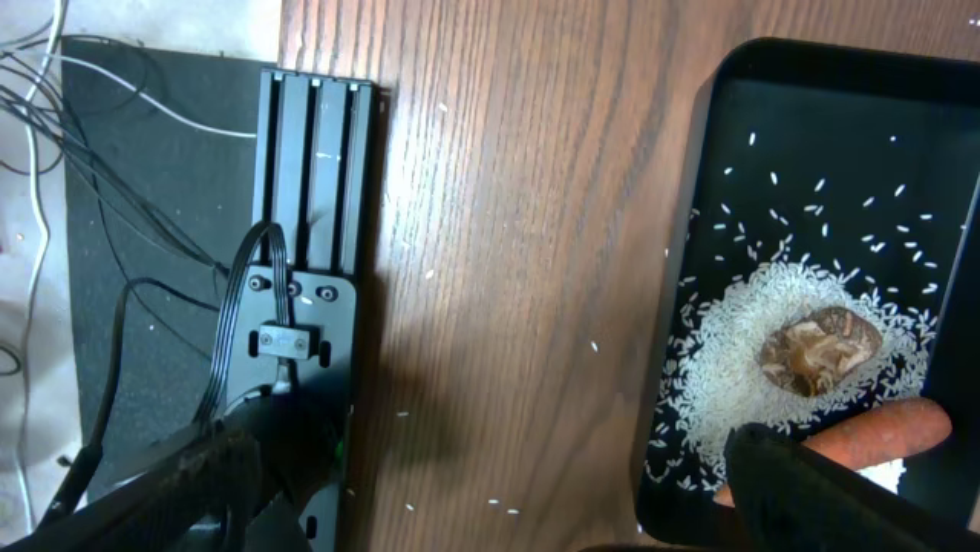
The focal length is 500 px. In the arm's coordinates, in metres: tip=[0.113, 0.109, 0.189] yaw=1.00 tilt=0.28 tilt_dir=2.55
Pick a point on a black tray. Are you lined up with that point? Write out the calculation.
Black tray: pixel (862, 117)
Going straight down, the gripper lands at: (490, 274)
Error right in the image ≈ 0.203 m
Error up in the image ≈ 0.090 m
Image right, in the arm's axes = (cos(yaw), sin(yaw)) = (cos(1.00), sin(1.00)) = (0.540, 0.841)
Image up, in the arm's axes = (-sin(yaw), cos(yaw)) = (-0.841, 0.540)
Move = error right × image right + error up × image up = 0.203 × (0.540, 0.841) + 0.090 × (-0.841, 0.540) = (0.034, 0.219) m
Target = tip + move = (0.113, 0.109) + (0.034, 0.219) = (0.147, 0.328) m
Length of the move = √(0.034² + 0.219²) = 0.222 m
Lined up (within 0.02 m)? 0.222 ≥ 0.02, so no
